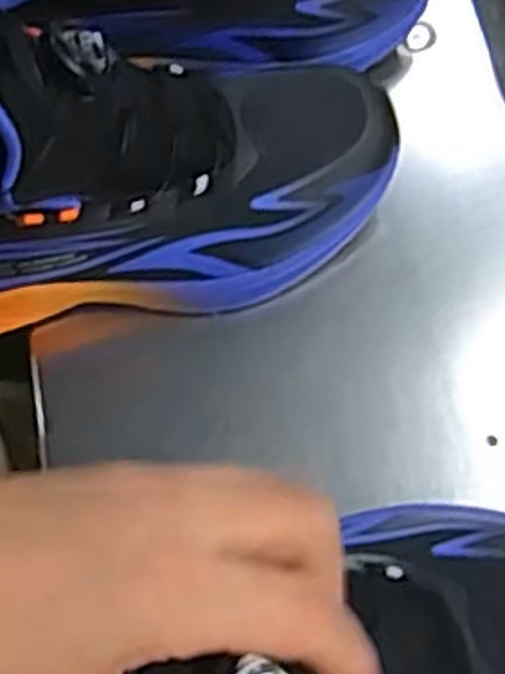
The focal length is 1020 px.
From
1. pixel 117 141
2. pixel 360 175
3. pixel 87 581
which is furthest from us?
pixel 360 175

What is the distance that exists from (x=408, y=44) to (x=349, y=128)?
92mm

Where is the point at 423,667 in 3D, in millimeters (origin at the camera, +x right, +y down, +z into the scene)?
(54, 104, 335)

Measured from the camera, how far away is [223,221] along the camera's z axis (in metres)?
0.41

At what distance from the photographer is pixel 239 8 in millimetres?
427

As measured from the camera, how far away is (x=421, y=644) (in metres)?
0.34

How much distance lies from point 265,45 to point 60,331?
0.16 meters

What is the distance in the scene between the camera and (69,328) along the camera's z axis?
18.42 inches

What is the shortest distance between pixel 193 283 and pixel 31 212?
94 mm

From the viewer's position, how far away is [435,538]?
373 mm

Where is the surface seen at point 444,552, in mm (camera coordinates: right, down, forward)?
(67, 75, 368)

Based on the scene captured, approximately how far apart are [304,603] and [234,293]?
195mm

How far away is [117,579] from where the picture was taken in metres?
0.24

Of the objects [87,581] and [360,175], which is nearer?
[87,581]

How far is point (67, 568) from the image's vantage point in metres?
0.24

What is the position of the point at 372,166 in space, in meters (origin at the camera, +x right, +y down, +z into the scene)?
(0.050, -0.072, 0.425)

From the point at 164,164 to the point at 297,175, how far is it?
0.204 feet

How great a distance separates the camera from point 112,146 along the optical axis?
352 millimetres

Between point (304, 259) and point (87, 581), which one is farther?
point (304, 259)

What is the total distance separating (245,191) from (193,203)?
0.02m

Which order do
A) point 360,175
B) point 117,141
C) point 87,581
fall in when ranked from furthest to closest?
point 360,175
point 117,141
point 87,581

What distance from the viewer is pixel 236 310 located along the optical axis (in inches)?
17.67

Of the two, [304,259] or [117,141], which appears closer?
[117,141]
